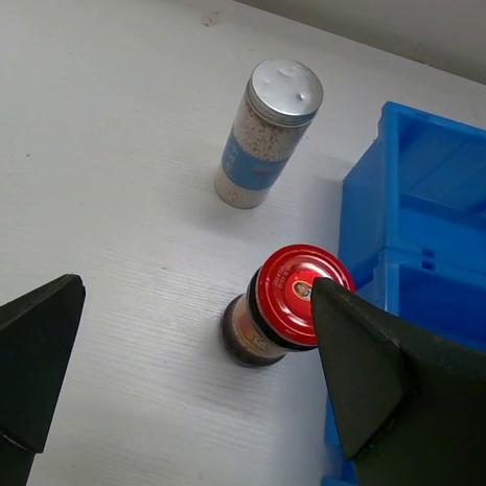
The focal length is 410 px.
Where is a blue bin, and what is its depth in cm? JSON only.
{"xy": [445, 218], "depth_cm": 46.9}
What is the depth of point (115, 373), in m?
0.344
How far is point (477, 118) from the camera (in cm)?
55.1
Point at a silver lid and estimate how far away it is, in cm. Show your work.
Position in the image: (285, 93)
Opposite edges: (252, 76), (318, 109)
Size in the image = sqrt((318 - 252)**2 + (109 - 76)**2) = 74 px
Actual size ~ 5.5 cm
Distance from the camera = focal length * actual size / size in the image = 410 * 5.5 / 74 = 30.5 cm
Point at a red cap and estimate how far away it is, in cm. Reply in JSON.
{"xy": [285, 277], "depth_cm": 26.0}
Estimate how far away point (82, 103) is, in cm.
44.9
